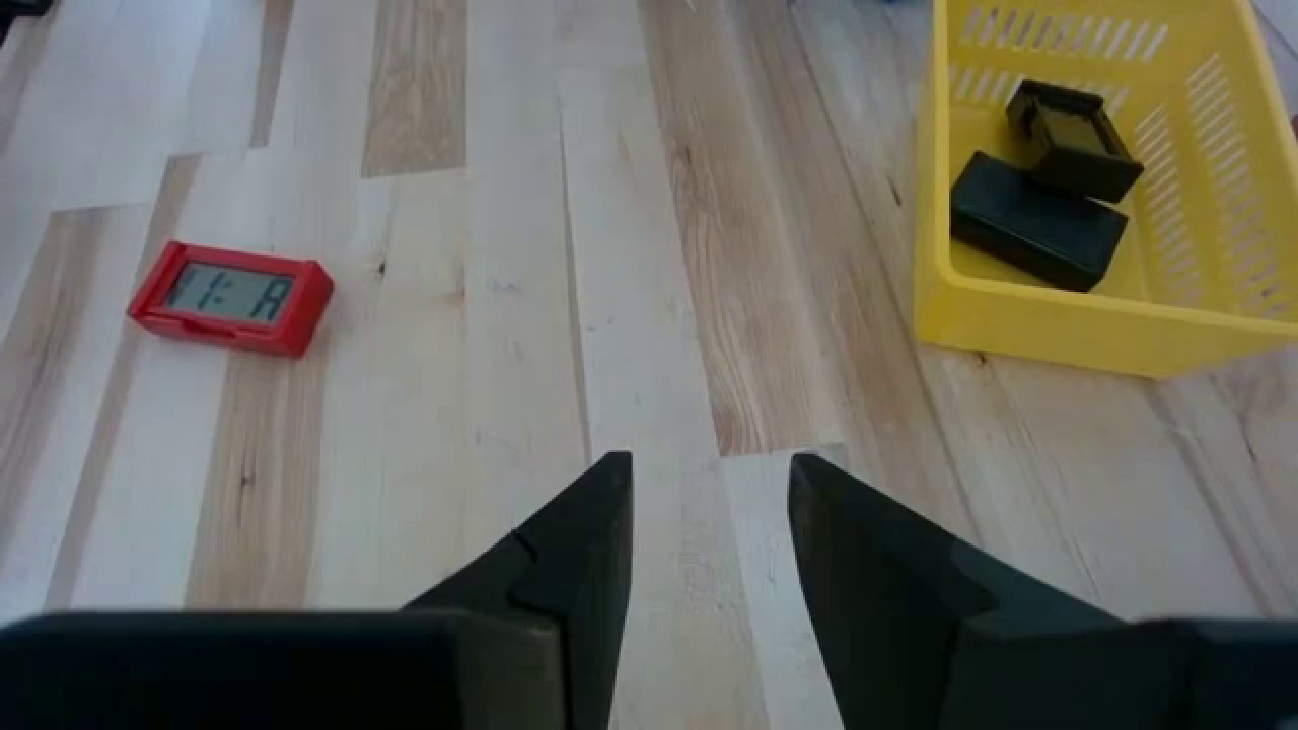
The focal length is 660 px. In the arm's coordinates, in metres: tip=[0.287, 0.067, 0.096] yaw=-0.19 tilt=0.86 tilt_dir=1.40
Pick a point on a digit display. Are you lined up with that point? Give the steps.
Digit display: pixel (228, 293)
Where the gripper would land, going straight down: (691, 598)
Error right in the image ≈ -0.174 m
Error up in the image ≈ 0.109 m
Image right, in the arm's axes = (cos(yaw), sin(yaw)) = (cos(-0.19), sin(-0.19)) = (0.982, -0.189)
Image up, in the arm's axes = (-sin(yaw), cos(yaw)) = (0.189, 0.982)
Move = error right × image right + error up × image up = -0.174 × (0.982, -0.189) + 0.109 × (0.189, 0.982) = (-0.150, 0.140) m
New position = tip + move = (0.287, 0.067) + (-0.150, 0.140) = (0.137, 0.207) m
Distance to move = √((-0.150)² + 0.140²) = 0.205 m
Lined up (within 0.02 m)? 0.205 ≥ 0.02, so no
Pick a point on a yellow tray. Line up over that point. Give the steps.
Yellow tray: pixel (1232, 149)
Where the gripper would land, going straight down: (691, 598)
Error right in the image ≈ 0.188 m
Error up in the image ≈ 0.139 m
Image right, in the arm's axes = (cos(yaw), sin(yaw)) = (cos(-0.19), sin(-0.19)) = (0.982, -0.189)
Image up, in the arm's axes = (-sin(yaw), cos(yaw)) = (0.189, 0.982)
Move = error right × image right + error up × image up = 0.188 × (0.982, -0.189) + 0.139 × (0.189, 0.982) = (0.211, 0.101) m
New position = tip + move = (0.287, 0.067) + (0.211, 0.101) = (0.498, 0.168) m
Distance to move = √(0.211² + 0.101²) = 0.234 m
Lined up before moving (within 0.02 m)? 0.234 ≥ 0.02, so no
